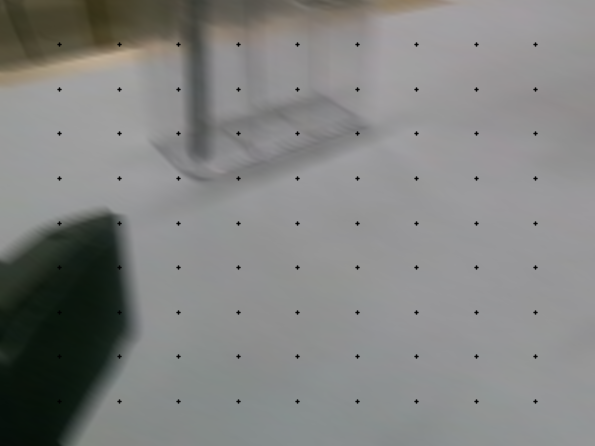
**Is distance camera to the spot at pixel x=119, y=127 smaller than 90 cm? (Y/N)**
Y

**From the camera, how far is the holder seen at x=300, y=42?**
30.1 cm

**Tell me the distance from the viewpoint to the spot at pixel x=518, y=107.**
38.6 cm

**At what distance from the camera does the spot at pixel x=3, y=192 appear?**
30.6 cm

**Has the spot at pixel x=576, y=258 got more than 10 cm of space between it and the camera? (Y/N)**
Y

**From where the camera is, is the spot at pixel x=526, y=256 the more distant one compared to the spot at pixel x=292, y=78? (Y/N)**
N

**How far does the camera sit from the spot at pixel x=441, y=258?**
25.9 cm

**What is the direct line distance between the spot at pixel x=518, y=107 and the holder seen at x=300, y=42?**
17.9 cm

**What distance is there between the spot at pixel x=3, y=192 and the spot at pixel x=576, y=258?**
29.4 cm

